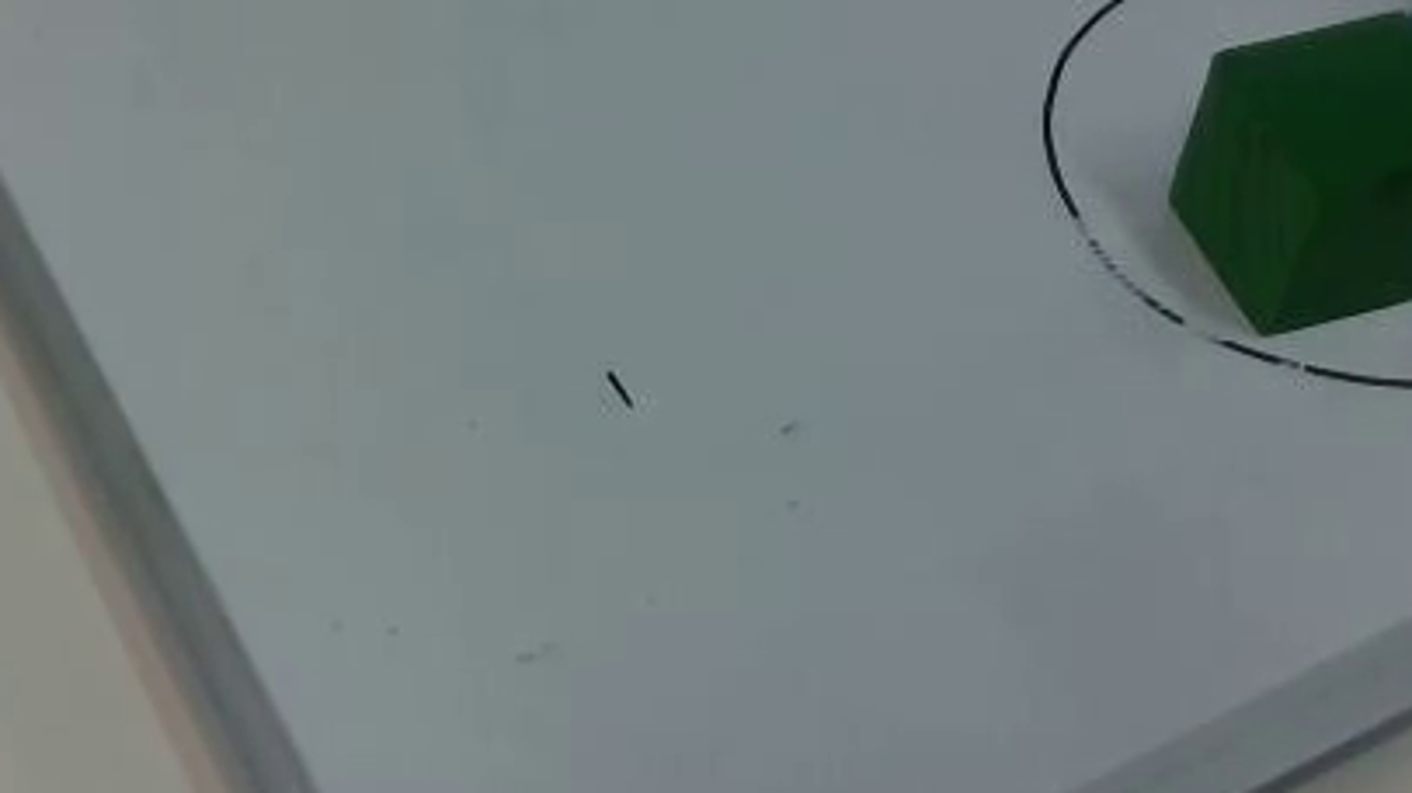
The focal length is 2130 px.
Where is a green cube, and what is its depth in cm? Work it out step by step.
Pixel: (1337, 182)
Opposite edges: (1307, 32), (1373, 306)
Size in pixels = √((1373 - 1307)² + (306 - 32)²) = 282 px
True size ≈ 6.7 cm
Distance from the camera = focal length × true size / size in pixels = 2130 × 6.7 / 282 = 50.6 cm
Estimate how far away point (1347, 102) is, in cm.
49.0
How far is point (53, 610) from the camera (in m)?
0.473
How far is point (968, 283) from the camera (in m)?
0.527
